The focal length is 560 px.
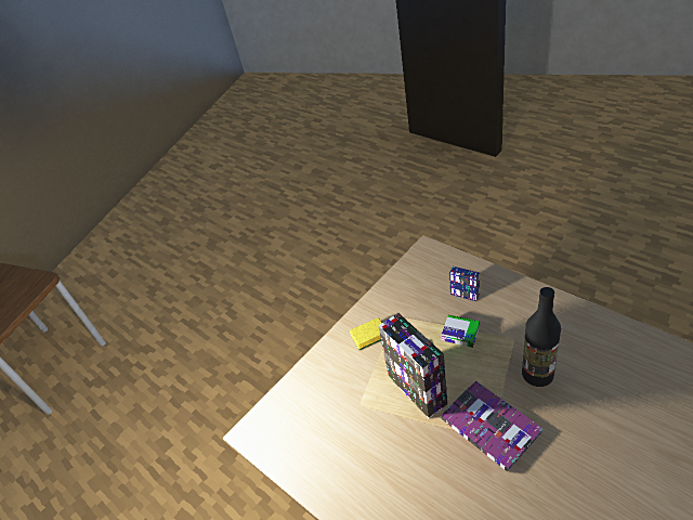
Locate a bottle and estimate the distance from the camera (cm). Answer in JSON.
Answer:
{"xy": [541, 342], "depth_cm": 124.9}

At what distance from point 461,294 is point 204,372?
134.3 cm

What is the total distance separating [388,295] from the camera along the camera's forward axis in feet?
5.468

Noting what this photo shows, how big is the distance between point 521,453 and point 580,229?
173.2cm

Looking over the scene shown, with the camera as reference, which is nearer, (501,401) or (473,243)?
(501,401)

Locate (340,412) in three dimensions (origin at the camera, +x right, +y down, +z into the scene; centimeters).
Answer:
(-1.5, 38.3, 140.8)

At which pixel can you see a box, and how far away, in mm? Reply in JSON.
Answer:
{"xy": [460, 330], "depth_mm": 1492}

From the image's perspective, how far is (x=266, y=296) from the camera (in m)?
2.731

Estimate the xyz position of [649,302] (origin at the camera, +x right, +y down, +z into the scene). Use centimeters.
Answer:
(126.0, 17.8, 232.7)

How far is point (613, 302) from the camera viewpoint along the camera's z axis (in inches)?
92.82

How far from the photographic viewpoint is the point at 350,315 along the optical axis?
1.633m

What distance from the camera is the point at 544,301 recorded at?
1.191m

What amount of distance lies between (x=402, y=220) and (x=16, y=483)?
81.96 inches

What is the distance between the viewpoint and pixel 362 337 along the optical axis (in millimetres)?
1528

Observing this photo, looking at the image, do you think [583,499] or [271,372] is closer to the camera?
[583,499]

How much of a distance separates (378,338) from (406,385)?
7.91 inches

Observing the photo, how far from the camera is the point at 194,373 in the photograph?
96.92 inches

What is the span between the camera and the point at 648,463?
119.4 centimetres
